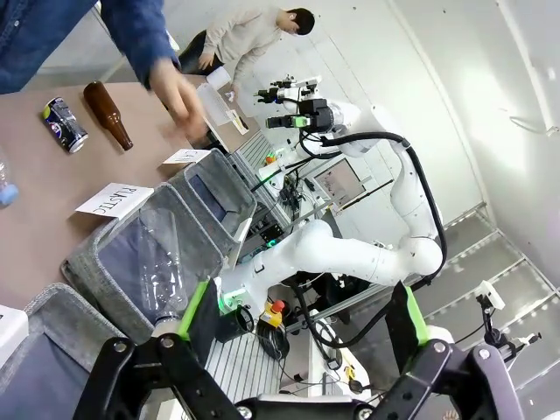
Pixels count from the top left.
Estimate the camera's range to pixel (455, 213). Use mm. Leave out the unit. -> 3406
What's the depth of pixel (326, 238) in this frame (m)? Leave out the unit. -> 0.902
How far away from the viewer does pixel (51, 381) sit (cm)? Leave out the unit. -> 29.5
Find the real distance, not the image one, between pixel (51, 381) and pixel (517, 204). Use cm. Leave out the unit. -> 341.6
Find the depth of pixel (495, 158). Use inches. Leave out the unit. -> 98.6
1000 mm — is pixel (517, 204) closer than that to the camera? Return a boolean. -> False
